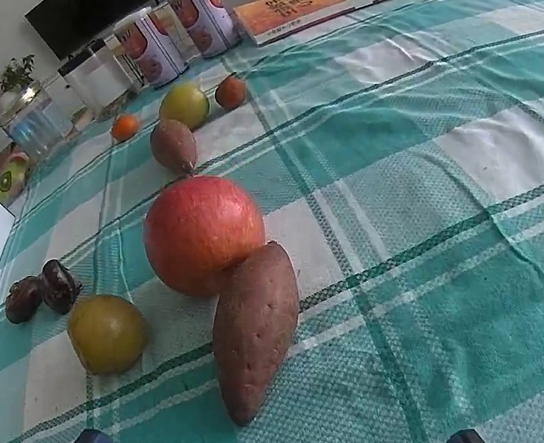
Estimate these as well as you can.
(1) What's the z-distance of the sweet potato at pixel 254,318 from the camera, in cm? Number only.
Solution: 17.5
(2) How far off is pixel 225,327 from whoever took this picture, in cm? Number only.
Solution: 18.0
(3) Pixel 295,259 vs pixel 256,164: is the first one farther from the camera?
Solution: no
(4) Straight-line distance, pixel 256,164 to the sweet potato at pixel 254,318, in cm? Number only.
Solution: 16.5
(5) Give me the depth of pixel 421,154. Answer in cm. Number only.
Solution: 25.1
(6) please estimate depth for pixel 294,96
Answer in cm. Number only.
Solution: 37.0
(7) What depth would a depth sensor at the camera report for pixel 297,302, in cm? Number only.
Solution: 19.1
